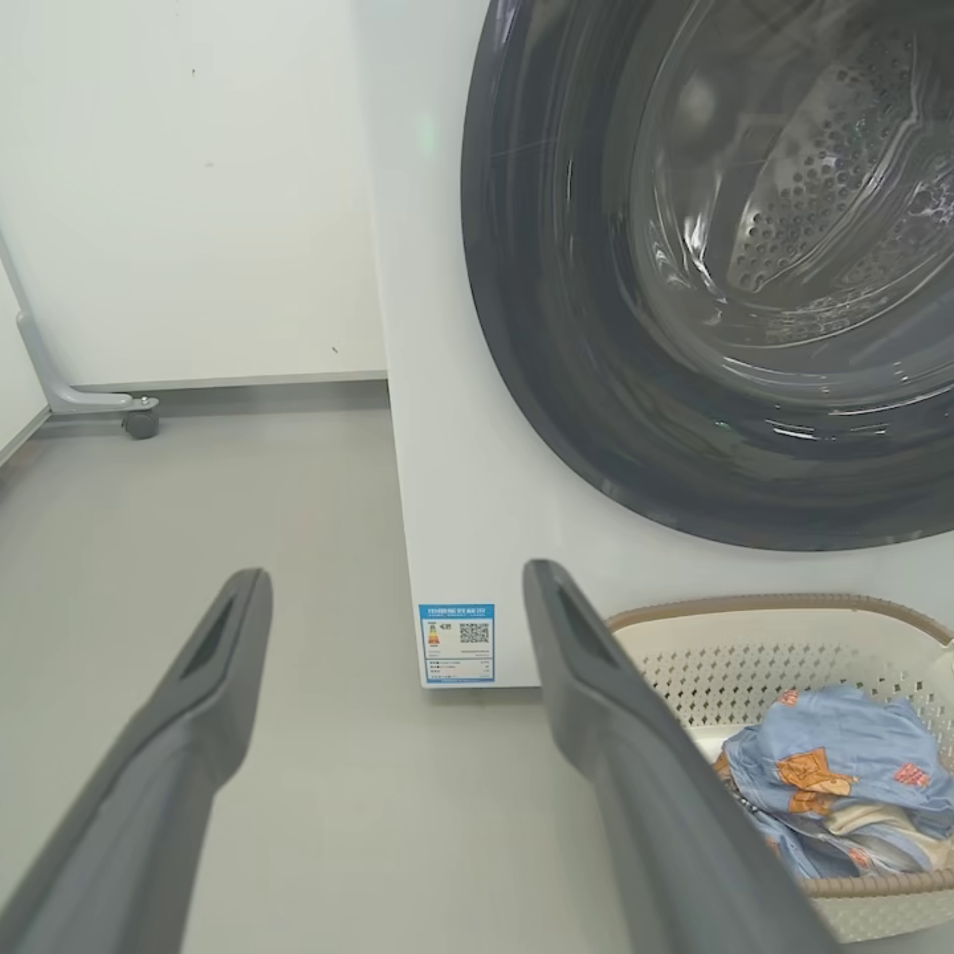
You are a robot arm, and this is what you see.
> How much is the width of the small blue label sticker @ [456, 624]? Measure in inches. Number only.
2.4
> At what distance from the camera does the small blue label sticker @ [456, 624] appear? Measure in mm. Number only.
560
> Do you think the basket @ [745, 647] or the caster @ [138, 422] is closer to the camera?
basket
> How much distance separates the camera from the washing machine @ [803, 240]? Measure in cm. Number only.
41.3
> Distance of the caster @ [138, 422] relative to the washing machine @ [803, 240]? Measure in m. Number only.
0.945
